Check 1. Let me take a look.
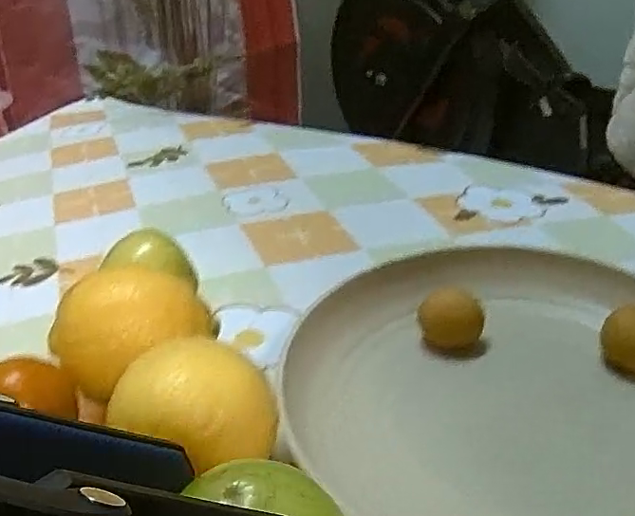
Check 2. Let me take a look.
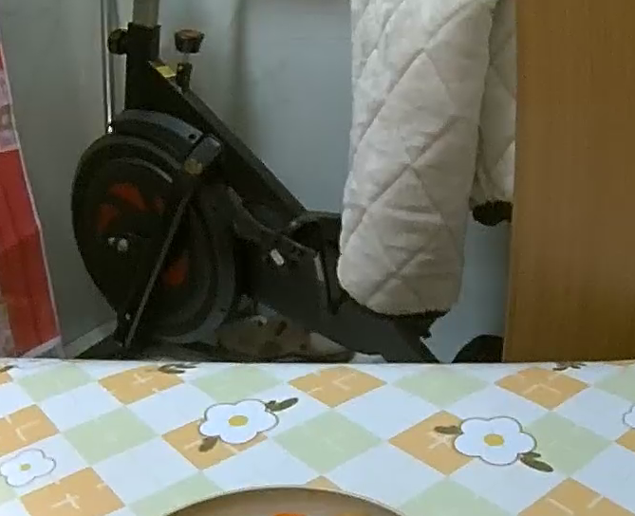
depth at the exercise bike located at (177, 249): 136.7 centimeters
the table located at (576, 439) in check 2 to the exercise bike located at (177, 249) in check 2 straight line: 103.3 centimeters
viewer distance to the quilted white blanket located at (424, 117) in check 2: 79.7 centimeters
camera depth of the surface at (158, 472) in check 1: 14.7 centimeters
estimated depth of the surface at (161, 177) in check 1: 49.3 centimeters
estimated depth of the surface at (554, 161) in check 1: 114.0 centimeters
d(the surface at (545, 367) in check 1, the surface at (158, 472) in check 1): 19.2 centimeters
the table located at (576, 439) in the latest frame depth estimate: 44.4 centimeters
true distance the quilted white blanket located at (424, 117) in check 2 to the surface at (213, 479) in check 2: 51.2 centimeters
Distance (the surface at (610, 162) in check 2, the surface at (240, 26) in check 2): 105.6 centimeters
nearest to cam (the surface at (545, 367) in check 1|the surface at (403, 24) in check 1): The surface at (545, 367) in check 1
